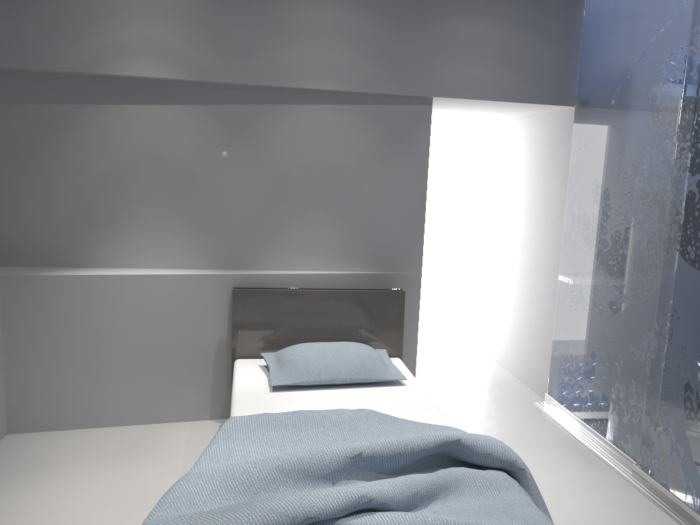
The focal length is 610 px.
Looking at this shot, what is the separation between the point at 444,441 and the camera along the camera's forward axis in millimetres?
2192

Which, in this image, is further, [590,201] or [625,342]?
[590,201]

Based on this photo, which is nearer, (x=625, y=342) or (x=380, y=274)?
(x=625, y=342)

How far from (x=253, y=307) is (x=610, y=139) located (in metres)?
2.28

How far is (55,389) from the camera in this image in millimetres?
3407

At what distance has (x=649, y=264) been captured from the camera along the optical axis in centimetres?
314

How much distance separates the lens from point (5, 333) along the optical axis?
3.29m

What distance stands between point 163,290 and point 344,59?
171 centimetres

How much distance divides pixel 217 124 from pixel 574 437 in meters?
2.84

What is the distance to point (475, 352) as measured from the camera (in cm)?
533

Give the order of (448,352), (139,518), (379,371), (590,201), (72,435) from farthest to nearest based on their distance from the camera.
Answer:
1. (448,352)
2. (590,201)
3. (72,435)
4. (379,371)
5. (139,518)

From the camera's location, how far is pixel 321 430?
2.51 m

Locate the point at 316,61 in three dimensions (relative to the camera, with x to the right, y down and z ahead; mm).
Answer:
(-194, -1174, 3546)

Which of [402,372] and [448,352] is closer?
[402,372]

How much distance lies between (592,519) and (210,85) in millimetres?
3020

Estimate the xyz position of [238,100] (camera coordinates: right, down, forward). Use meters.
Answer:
(-0.66, -0.95, 3.56)

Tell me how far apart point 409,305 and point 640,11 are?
2.11 m

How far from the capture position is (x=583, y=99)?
12.4ft

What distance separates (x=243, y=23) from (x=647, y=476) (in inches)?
128

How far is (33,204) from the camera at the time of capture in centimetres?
347

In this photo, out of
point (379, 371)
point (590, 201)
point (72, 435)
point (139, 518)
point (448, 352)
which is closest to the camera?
point (139, 518)

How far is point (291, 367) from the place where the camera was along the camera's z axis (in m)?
3.12

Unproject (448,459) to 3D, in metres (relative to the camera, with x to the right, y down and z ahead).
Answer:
(0.37, 0.74, 2.29)
